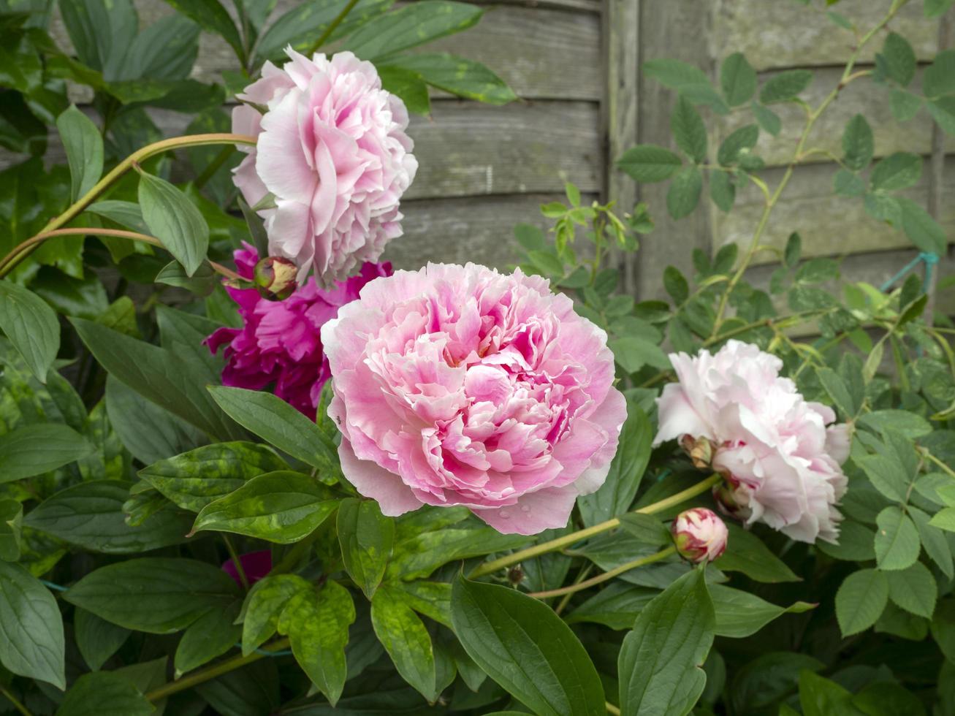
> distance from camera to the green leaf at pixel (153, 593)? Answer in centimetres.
69.2 centimetres
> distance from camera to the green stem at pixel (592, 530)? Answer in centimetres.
70.0 centimetres
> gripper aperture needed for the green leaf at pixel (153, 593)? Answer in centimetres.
4.0 centimetres
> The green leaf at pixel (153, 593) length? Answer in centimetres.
9.1 centimetres
